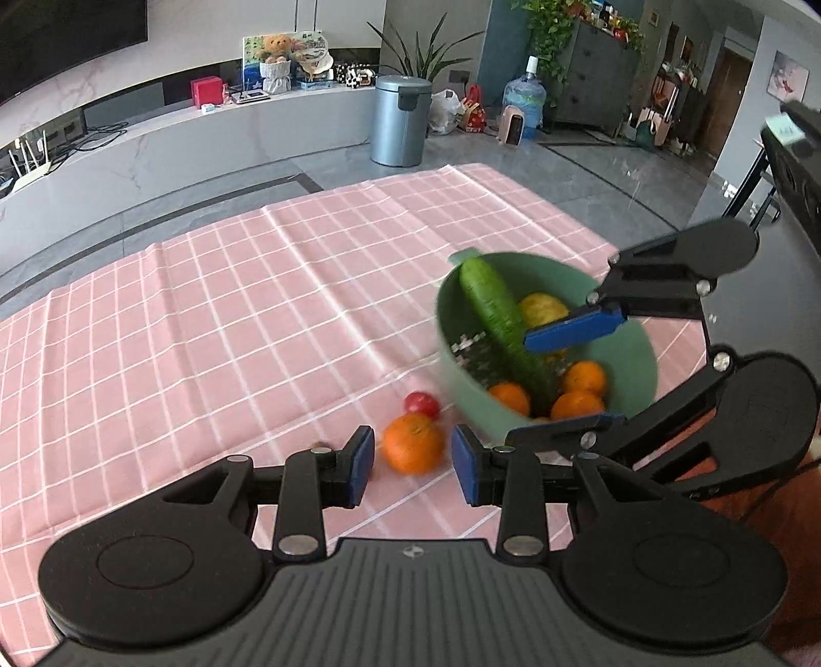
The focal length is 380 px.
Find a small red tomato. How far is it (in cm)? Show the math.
Location: (417, 401)
Edges: (404, 399), (440, 408)
Apparent size = sqrt((440 - 404)**2 + (408 - 399)**2) = 37 px
Real size ~ 2.9 cm
Depth = focal length * real size / apparent size = 380 * 2.9 / 37 = 29.8 cm
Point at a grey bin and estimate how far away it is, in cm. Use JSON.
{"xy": [403, 98], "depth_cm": 129.3}
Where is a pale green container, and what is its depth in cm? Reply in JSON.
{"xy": [625, 353], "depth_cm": 31.0}
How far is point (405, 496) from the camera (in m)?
0.26
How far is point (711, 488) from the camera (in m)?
0.09
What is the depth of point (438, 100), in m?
1.77
